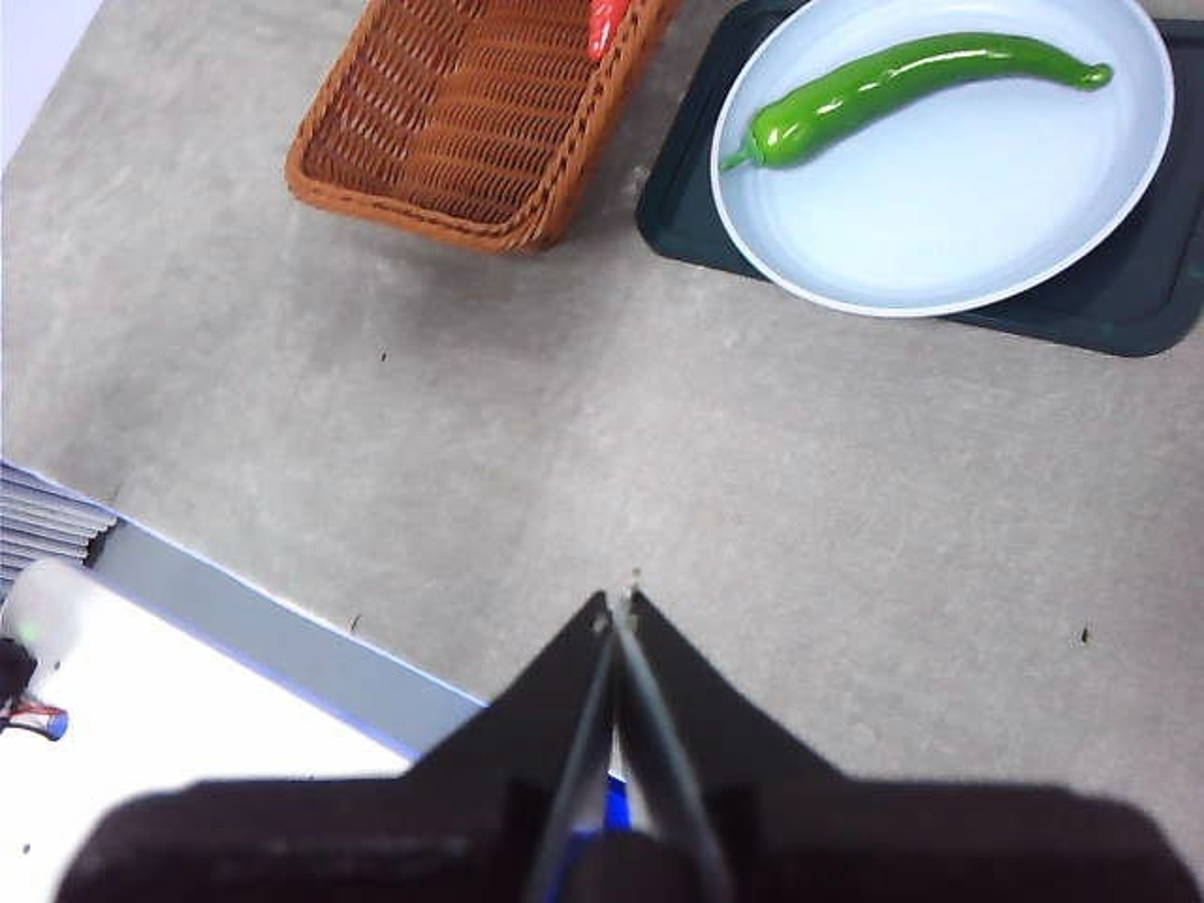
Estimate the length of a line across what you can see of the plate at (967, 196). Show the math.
Actual span ≈ 19.5 cm
Opposite edges: (712, 158), (1159, 158)
Apparent span = 1159 − 712 = 447 px
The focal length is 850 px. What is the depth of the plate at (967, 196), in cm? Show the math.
Depth = focal length × actual span / apparent span = 850 × 19.5 / 447 = 37.1 cm
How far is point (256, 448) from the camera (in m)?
0.53
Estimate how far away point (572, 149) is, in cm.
43.2
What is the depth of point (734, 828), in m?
0.06
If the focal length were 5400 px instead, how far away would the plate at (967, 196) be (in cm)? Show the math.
Depth = focal length × actual span / apparent span = 5400 × 19.5 / 447 = 235.6 cm
